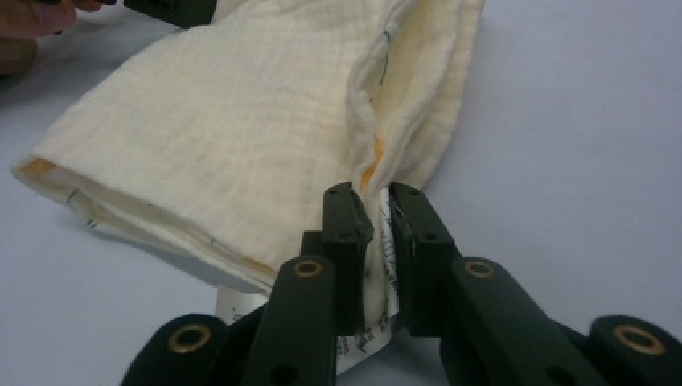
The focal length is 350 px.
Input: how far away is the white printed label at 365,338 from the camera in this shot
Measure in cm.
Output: 8.1 centimeters.
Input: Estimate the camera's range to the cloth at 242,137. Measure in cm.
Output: 12.6 centimeters.
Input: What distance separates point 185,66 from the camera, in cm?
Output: 15.5 centimeters.
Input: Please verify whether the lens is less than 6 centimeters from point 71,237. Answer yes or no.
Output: No.
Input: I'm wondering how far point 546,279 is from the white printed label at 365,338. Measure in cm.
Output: 5.7 centimeters.
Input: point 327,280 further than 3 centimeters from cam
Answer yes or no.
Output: Yes.
